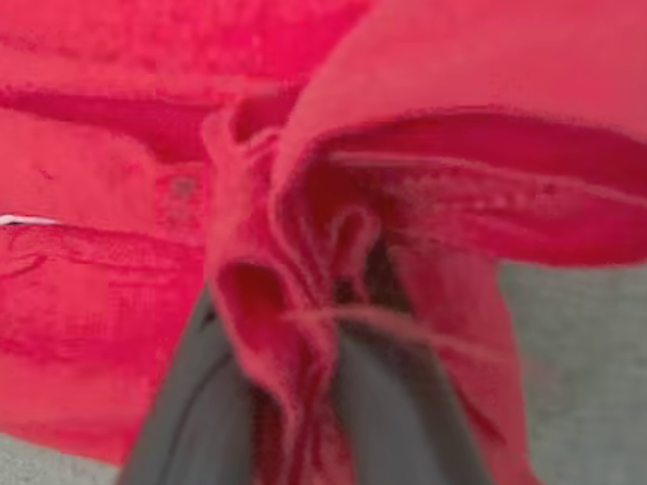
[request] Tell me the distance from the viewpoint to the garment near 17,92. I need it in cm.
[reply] 17.7
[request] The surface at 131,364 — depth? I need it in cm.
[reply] 17.8
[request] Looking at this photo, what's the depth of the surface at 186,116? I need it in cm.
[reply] 16.8
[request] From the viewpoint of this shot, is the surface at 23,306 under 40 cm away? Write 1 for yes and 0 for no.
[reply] 1
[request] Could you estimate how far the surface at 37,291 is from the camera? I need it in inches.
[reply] 7.2
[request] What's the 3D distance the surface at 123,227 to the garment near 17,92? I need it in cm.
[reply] 4.5
